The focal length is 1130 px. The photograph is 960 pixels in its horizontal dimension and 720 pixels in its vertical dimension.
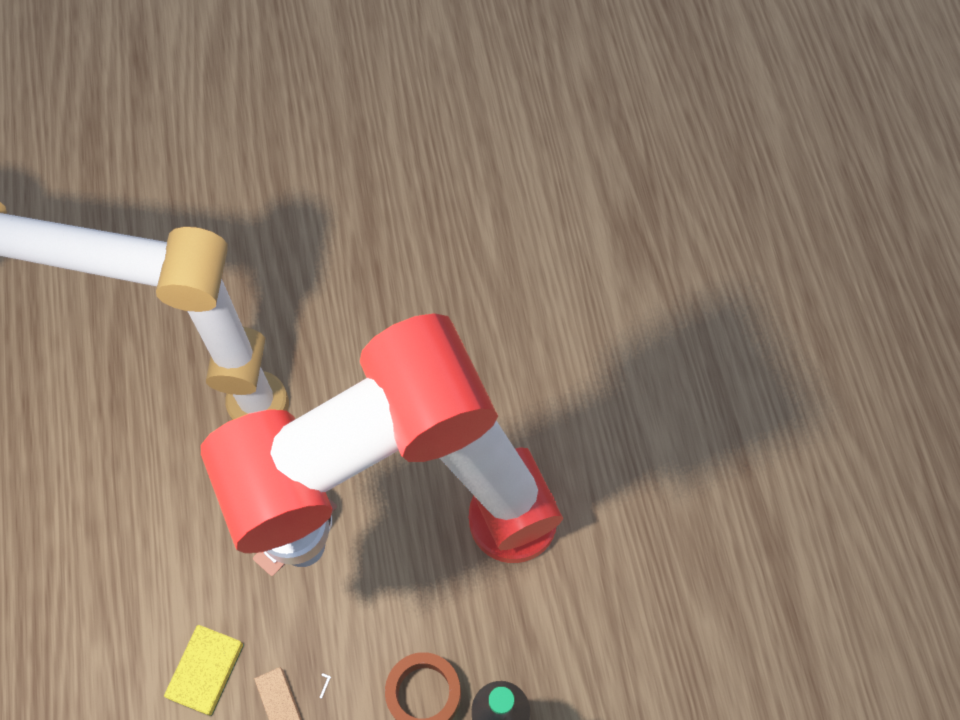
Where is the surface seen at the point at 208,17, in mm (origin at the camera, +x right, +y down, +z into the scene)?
(-516, -651, 2146)

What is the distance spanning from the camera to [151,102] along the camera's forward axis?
2.068 m

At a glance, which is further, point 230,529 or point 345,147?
point 345,147

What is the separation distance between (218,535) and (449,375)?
79.1 centimetres

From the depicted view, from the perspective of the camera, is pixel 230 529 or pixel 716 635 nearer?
pixel 230 529

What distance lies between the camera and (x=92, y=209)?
77.87 inches

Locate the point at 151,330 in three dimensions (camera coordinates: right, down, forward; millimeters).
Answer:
(-548, -49, 1882)

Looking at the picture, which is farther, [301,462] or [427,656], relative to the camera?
[427,656]

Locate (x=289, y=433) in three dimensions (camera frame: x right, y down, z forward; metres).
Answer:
(-0.192, 0.074, 1.137)

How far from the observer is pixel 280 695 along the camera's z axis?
1.614m

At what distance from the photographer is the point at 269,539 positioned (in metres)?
1.156

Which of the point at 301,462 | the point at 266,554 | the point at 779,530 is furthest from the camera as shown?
the point at 779,530

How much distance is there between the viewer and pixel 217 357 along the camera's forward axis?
158.4 centimetres

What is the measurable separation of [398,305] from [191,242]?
565 millimetres

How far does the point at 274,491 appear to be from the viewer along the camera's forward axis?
1113 millimetres

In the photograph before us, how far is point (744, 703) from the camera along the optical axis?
1.632m

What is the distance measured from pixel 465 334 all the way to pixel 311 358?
257mm

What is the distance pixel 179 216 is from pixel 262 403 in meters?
0.425

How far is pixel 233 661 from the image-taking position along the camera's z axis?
164.4 cm

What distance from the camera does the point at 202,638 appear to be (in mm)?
1650

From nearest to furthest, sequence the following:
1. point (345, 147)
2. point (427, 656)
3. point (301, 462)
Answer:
point (301, 462)
point (427, 656)
point (345, 147)

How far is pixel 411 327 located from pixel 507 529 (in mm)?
553

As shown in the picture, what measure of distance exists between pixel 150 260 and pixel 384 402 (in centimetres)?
45.7
